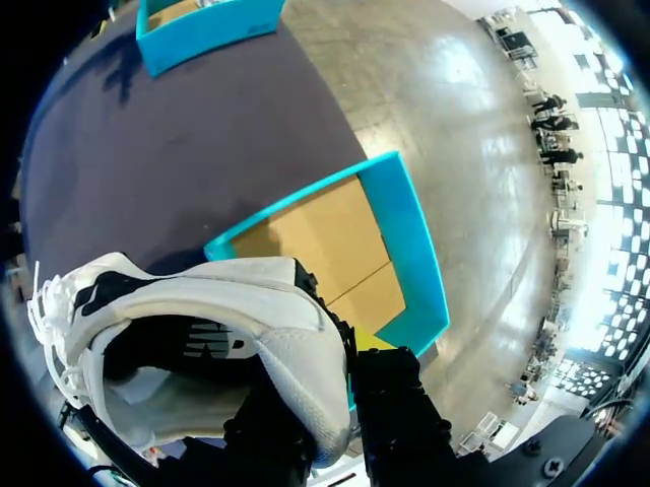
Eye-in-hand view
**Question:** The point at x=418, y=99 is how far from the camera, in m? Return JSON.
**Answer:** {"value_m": 1.47}

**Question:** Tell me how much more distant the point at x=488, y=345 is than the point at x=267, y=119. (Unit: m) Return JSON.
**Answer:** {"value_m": 2.32}

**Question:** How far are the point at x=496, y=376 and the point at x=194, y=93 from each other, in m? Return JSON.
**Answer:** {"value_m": 6.16}

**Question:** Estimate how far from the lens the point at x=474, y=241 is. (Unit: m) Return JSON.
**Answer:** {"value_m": 1.98}

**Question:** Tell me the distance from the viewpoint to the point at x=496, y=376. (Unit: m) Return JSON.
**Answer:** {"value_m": 3.42}

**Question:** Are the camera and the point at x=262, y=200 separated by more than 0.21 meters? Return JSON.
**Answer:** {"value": true}

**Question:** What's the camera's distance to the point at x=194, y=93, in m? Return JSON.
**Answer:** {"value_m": 0.25}

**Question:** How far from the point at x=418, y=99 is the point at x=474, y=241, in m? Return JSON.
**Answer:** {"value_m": 1.55}

